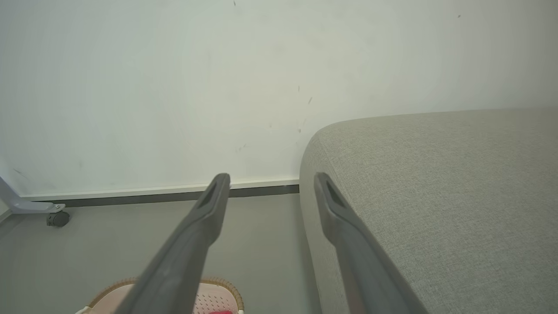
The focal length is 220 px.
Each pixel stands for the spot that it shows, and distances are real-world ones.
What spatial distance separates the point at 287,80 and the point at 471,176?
0.457m

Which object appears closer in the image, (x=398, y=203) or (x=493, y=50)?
(x=398, y=203)

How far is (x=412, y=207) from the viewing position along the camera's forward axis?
0.252m

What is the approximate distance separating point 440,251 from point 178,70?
2.127ft

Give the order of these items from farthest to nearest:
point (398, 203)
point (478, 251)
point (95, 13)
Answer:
point (95, 13) > point (398, 203) > point (478, 251)

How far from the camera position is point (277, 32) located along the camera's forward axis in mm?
511

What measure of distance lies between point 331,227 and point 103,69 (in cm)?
72.8

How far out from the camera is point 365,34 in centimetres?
51.4

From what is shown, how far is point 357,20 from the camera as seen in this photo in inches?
19.66

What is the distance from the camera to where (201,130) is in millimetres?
643

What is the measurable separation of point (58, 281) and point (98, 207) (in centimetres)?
29.3

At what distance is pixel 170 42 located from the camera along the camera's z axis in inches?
20.31

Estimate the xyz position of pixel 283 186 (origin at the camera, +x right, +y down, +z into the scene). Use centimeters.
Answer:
(1.3, 4.2, 75.1)

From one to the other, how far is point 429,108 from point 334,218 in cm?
71.2

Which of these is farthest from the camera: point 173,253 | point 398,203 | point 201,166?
point 201,166

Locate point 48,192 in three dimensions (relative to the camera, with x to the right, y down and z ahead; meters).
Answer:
(-0.860, 0.070, 0.749)

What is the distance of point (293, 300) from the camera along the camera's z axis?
0.494m

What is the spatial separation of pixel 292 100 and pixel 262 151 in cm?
18.3

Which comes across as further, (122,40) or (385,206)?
(122,40)

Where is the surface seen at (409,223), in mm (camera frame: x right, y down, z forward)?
(148, 57, 238)

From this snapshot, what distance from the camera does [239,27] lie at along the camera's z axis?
503 mm

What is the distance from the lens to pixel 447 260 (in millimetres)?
196
